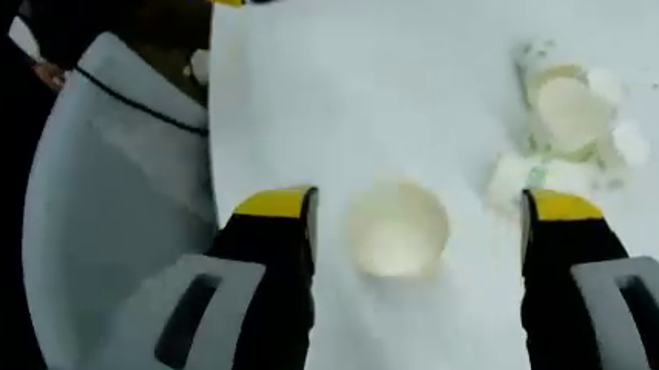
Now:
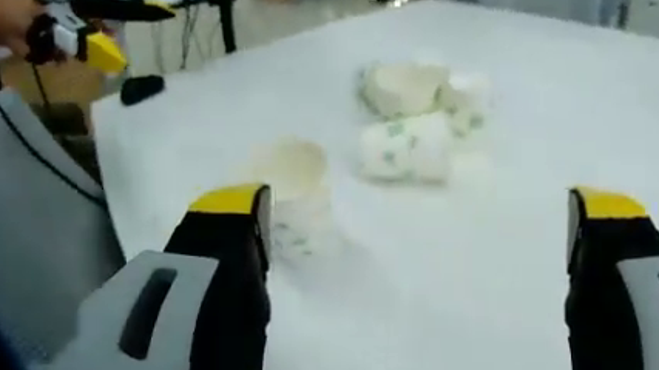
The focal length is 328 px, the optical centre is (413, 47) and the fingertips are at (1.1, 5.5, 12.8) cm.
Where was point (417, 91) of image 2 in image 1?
[573, 133]
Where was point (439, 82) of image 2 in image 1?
[599, 132]
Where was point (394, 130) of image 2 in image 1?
[535, 175]
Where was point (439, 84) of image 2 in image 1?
[598, 135]
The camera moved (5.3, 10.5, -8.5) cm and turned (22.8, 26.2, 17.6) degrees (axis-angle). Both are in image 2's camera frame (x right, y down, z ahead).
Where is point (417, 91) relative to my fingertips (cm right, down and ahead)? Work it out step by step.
Match in image 1: (573, 133)
Lens distortion: large, but it mostly cancels out here
With the camera's turn undone = (573, 133) rotated by (-22.8, -26.2, -17.6) degrees = (463, 238)
Disparity in y = 238 - 91 = 147 px
Pixels from centre = 238 - 47 = 191 px
Depth = (focal length · move down - pixels from centre · move ahead) / disparity = (328 · 10.5 - 191 · (-8.5)) / 147 = (3444 - (-1623.5)) / 147 = 5067.5 / 147 = 34.5 cm
Right of the camera = (x - centre x) · depth / focal length = (417 - 413) · 34.5 / 328 = 0.4 cm
Down from the camera = (y - centre y) · depth / focal length = (91 - 47) · 34.5 / 328 = 4.6 cm
Offset = (right, down, depth) - fingertips = (0.4, 4.6, 34.5) - (1.1, 5.5, 12.8) = (-0.7, -0.9, 21.7) cm
Would the fingertips close on that exact spot? no
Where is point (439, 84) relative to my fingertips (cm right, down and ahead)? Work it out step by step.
Match in image 1: (598, 135)
Lens distortion: large, but it mostly cancels out here
With the camera's turn undone = (598, 135) rotated by (-22.8, -26.2, -17.6) degrees = (483, 228)
Disparity in y = 228 - 84 = 144 px
Pixels from centre = 228 - 47 = 181 px
Depth = (focal length · move down - pixels from centre · move ahead) / disparity = (328 · 10.5 - 181 · (-8.5)) / 144 = (3444 - (-1538.5)) / 144 = 4982.5 / 144 = 34.6 cm
Right of the camera = (x - centre x) · depth / focal length = (439 - 413) · 34.6 / 328 = 2.7 cm
Down from the camera = (y - centre y) · depth / focal length = (84 - 47) · 34.6 / 328 = 3.9 cm
Offset = (right, down, depth) - fingertips = (2.7, 3.9, 34.6) - (1.1, 5.5, 12.8) = (1.6, -1.6, 21.8) cm
Would the fingertips close on that exact spot? no
